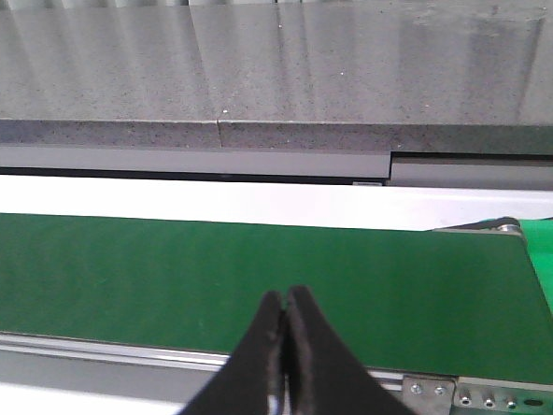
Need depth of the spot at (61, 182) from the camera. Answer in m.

0.678 metres

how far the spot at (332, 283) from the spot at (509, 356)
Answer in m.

0.137 metres

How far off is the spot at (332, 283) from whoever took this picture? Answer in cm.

38.5 centimetres

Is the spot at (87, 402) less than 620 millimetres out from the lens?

yes

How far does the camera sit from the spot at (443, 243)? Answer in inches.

16.3 inches

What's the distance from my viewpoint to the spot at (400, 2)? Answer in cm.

102.5 centimetres

